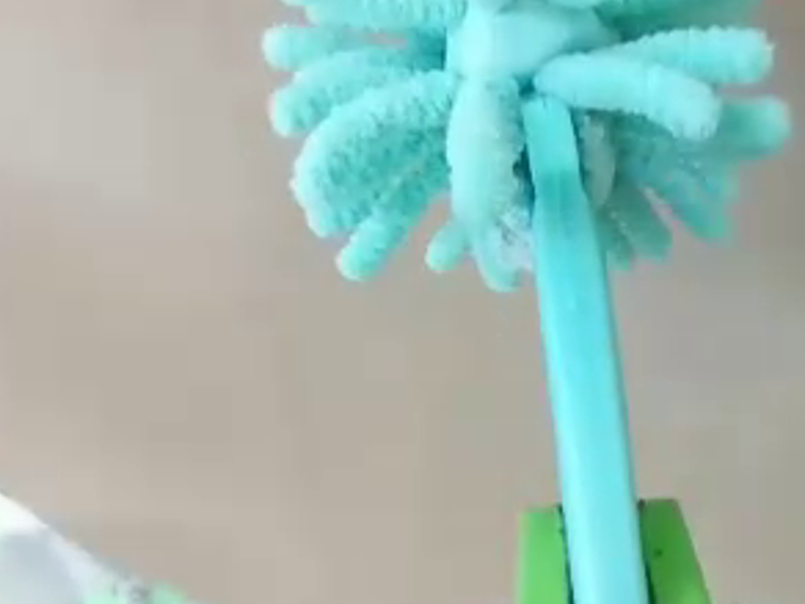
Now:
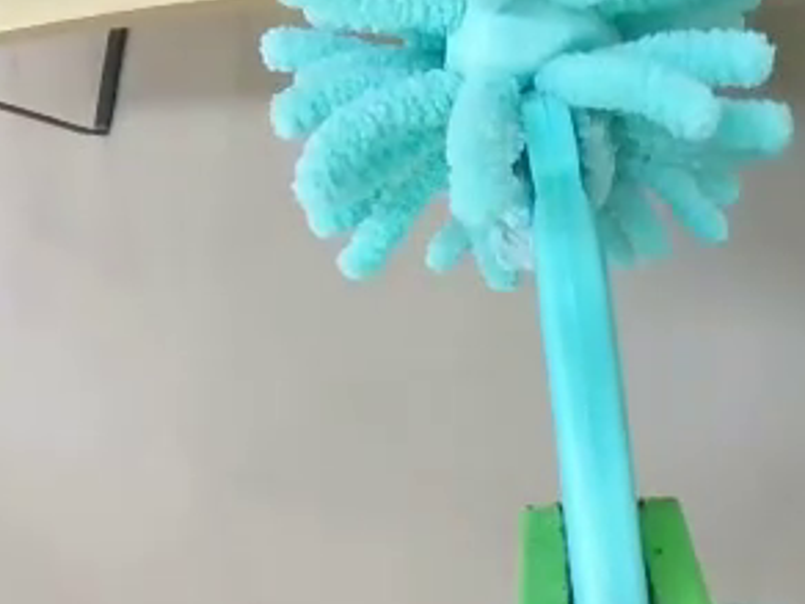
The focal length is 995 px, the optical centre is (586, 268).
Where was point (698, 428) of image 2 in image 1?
[723, 245]
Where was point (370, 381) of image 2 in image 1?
hidden
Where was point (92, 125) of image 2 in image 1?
out of view
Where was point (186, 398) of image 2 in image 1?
[256, 168]
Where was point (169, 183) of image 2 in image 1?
out of view
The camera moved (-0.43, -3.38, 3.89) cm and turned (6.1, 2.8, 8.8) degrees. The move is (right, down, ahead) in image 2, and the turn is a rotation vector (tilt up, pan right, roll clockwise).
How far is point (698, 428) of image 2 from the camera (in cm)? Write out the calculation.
Match in image 1: (723, 245)
Lens distortion: small
Corrected for the turn = (723, 245) rotated by (-6.1, -2.8, -8.8) degrees = (677, 334)
Disparity in y = 334 - 428 = -94 px
Pixels from centre = 334 - 268 = 66 px
Depth = (focal length × move down - pixels from centre × move ahead) / disparity = (995 × (-3.38) - 66 × 3.89) / (-94) = (-3363.1 - 256.74) / (-94) = -3619.84 / (-94) = 38.5 cm
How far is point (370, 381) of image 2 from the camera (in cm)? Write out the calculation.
Match in image 1: hidden, so can't triangulate
Depth ≈ 42.5 cm
